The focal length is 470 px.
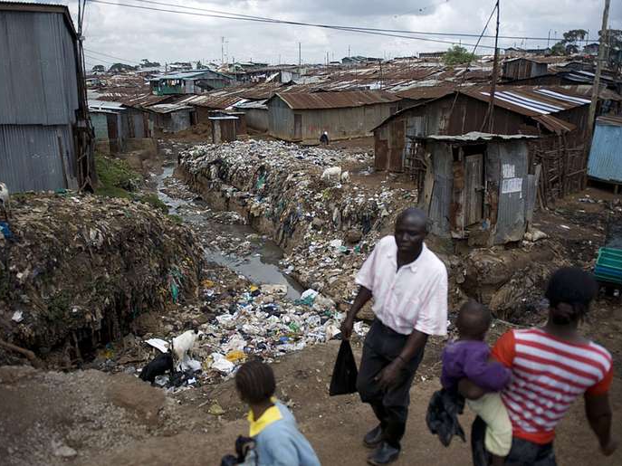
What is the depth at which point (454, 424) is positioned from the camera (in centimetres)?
217

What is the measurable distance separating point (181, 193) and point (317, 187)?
685cm

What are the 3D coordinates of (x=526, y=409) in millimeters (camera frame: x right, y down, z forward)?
(869, 712, 1898)

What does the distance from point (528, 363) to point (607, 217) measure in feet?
37.2

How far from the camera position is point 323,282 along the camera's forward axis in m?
8.95

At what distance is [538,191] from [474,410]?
10.5 meters

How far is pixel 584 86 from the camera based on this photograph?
17663 millimetres

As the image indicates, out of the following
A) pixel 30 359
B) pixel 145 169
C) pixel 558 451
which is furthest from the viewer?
pixel 145 169

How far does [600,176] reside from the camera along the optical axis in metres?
13.4

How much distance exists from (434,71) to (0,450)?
3532 centimetres

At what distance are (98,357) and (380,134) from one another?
984cm

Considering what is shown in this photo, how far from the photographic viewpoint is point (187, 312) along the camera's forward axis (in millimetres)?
7009

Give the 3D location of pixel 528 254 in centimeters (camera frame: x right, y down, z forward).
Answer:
(371, 37, 803)

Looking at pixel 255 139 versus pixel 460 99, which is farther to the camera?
pixel 255 139

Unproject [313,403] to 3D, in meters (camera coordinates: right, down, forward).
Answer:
(0.02, 1.46, 4.03)

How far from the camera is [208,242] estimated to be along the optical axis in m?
11.9

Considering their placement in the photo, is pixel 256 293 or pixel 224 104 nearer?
pixel 256 293

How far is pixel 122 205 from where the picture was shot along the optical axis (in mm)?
7514

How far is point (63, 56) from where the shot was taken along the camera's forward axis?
27.6 feet

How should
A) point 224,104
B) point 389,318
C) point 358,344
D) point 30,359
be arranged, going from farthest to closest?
point 224,104, point 358,344, point 30,359, point 389,318

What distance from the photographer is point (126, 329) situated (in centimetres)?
631

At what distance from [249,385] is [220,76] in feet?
139
